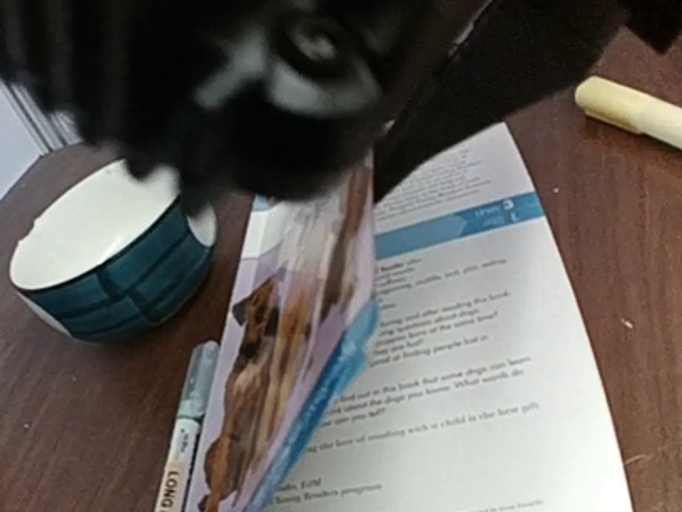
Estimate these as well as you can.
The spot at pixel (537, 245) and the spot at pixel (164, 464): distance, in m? Straight line: 0.181 m.
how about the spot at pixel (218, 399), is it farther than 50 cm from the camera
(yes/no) No
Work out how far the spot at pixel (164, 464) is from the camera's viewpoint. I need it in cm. Maybe 21.5 cm.
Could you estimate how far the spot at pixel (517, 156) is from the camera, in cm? I'd say 27.9 cm.
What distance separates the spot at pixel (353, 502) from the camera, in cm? The spot at pixel (353, 502) sits about 17.6 cm away.
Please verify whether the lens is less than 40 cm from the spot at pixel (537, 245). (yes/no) Yes
